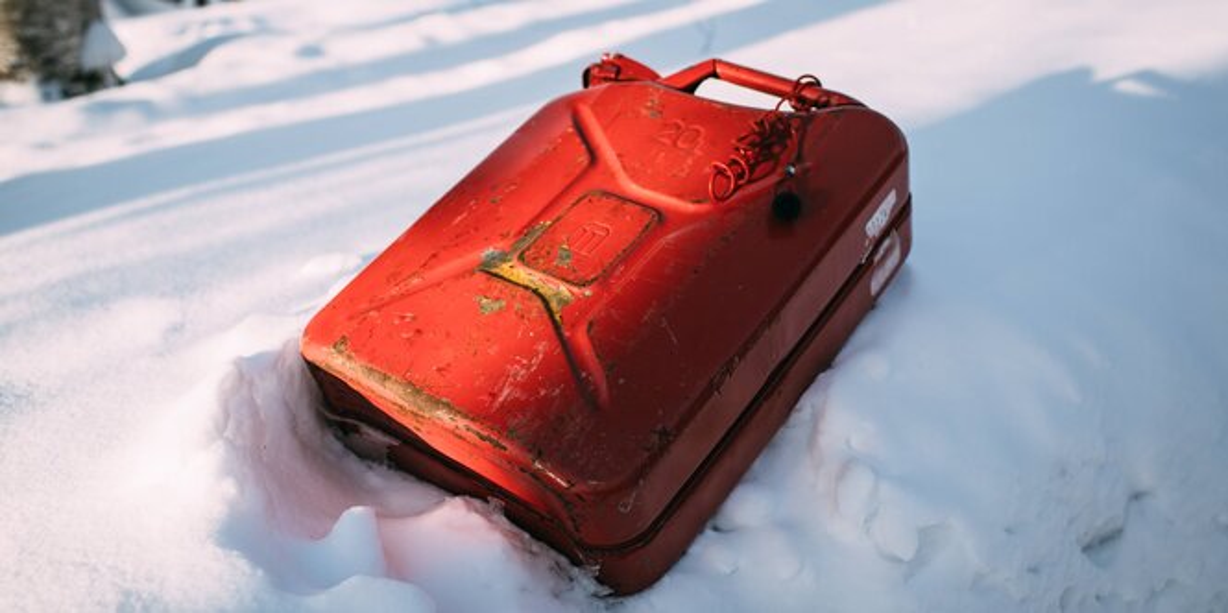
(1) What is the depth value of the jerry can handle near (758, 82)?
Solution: Approximately 1.169 meters.
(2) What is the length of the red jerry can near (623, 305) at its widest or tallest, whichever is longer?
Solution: About 0.502 meters, I think.
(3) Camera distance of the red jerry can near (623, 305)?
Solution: About 0.971 meters.
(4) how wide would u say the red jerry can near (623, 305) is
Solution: About 0.330 meters across.
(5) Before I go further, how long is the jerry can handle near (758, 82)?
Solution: Around 0.181 meters, longest side.
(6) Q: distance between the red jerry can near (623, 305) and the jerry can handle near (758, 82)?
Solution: Roughly 0.315 meters.
